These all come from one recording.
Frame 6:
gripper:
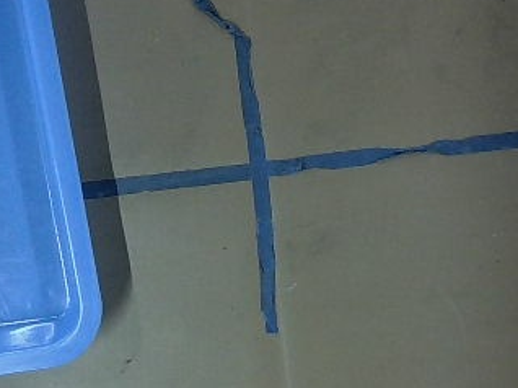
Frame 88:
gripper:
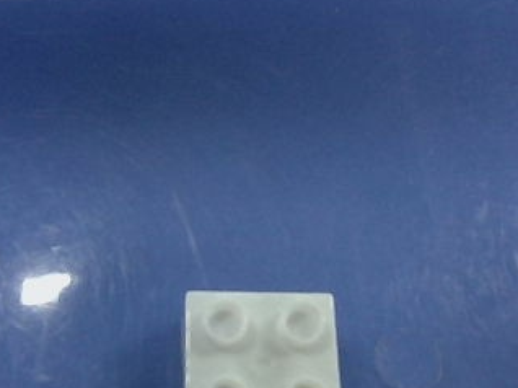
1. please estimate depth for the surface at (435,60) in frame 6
45.5 centimetres.
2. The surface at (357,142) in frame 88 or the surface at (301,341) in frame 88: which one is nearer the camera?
The surface at (301,341) in frame 88.
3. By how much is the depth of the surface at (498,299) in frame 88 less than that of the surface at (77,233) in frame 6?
23.5 centimetres.
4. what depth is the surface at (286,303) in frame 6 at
46.6 centimetres.
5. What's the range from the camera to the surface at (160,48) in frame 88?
21.3 centimetres.
